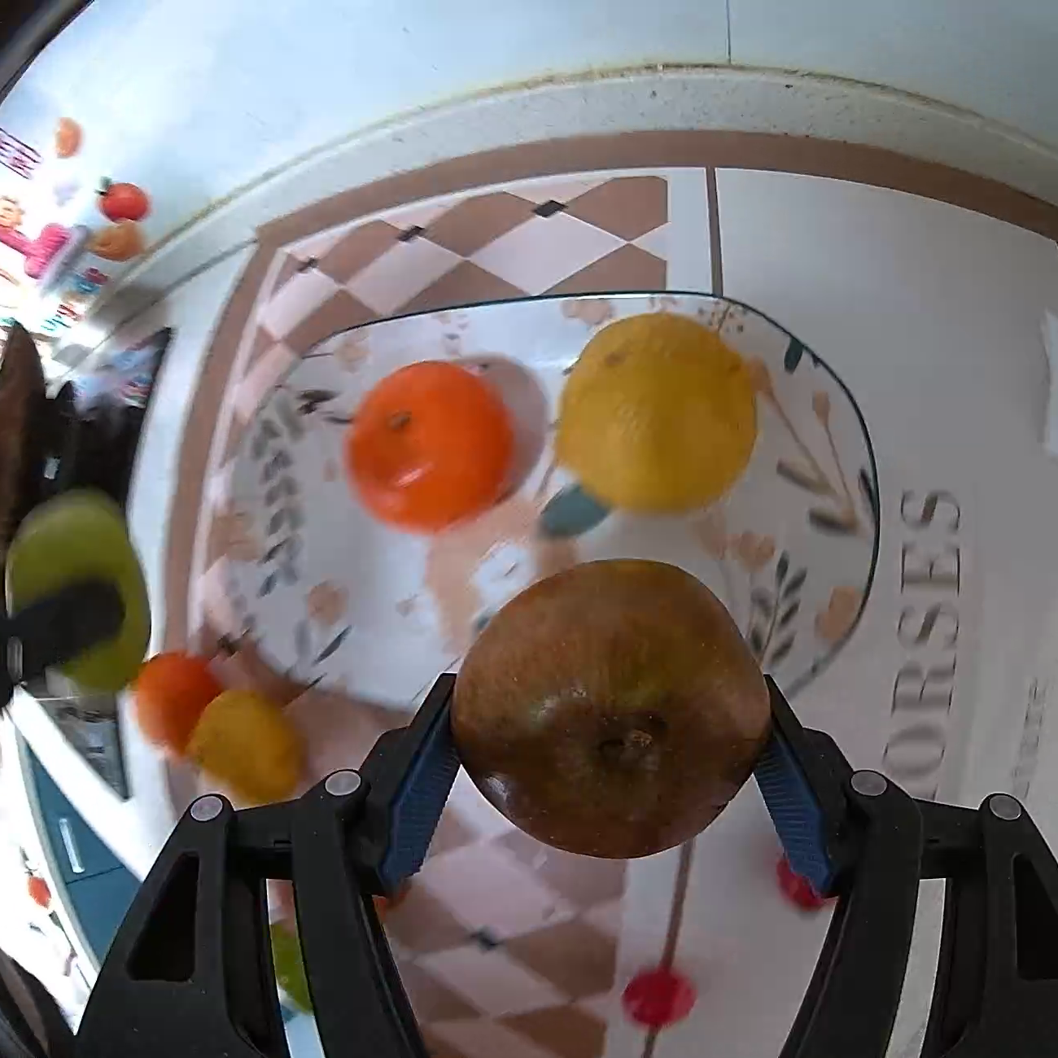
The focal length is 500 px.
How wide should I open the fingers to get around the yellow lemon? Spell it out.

six centimetres

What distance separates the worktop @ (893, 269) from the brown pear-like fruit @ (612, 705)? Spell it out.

twenty-three centimetres

